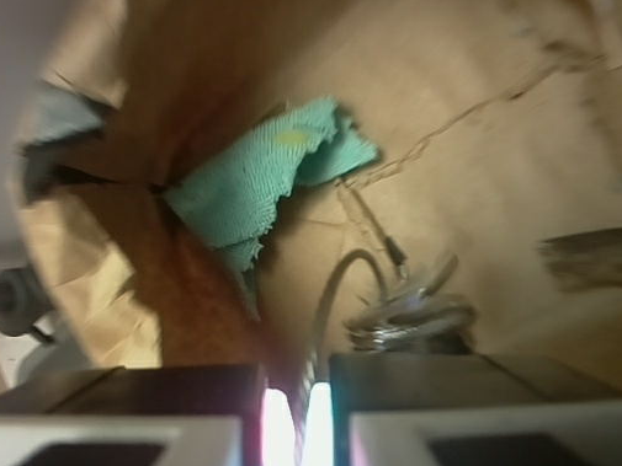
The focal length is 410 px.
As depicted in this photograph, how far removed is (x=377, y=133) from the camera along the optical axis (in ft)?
0.65

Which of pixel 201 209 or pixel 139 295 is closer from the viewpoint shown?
pixel 139 295

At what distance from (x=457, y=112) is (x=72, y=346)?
1.002 ft

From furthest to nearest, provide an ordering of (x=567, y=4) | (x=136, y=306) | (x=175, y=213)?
(x=175, y=213), (x=567, y=4), (x=136, y=306)

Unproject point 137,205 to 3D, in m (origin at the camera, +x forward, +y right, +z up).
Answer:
(0.183, -0.080, 0.013)

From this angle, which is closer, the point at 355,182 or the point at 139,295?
the point at 139,295

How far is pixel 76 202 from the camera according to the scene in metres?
0.12

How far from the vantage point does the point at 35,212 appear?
0.12 meters

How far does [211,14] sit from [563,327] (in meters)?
0.20

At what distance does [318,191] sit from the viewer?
0.678ft

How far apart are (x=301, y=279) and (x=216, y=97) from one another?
10.4 centimetres

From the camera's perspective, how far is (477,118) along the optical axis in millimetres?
186

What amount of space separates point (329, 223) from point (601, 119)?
0.412ft

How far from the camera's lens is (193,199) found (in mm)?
203

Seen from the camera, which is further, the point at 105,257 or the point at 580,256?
the point at 580,256

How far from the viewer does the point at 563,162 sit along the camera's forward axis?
176 millimetres

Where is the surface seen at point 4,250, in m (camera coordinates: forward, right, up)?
(0.261, -0.213, -0.011)

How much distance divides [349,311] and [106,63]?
0.15 metres

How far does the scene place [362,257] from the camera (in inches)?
7.95

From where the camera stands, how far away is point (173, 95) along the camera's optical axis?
0.19 meters

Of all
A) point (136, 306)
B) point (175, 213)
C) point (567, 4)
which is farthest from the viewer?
point (175, 213)

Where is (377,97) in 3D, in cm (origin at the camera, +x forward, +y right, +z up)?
(19.8, 3.2, 6.5)

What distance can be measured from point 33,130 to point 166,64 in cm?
6.7
